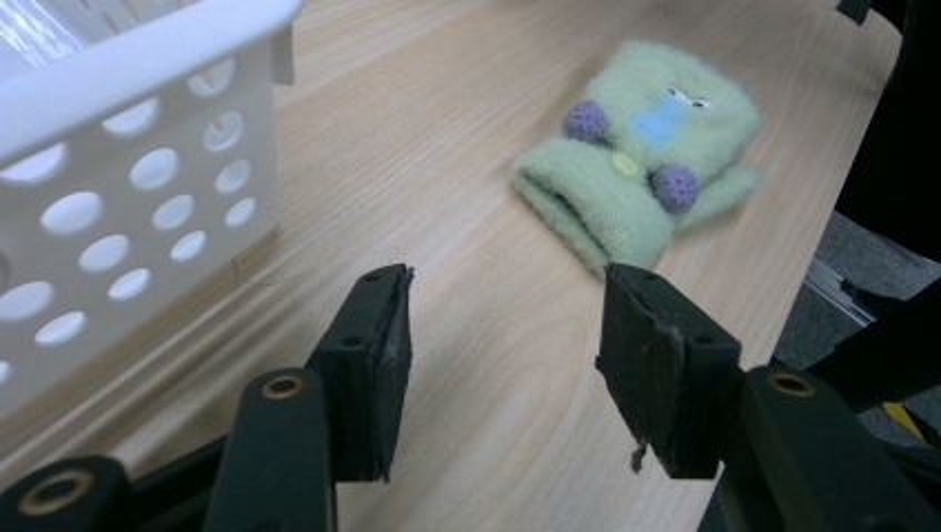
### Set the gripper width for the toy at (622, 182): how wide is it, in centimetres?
6.5cm

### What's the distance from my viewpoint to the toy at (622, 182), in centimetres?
16.8cm

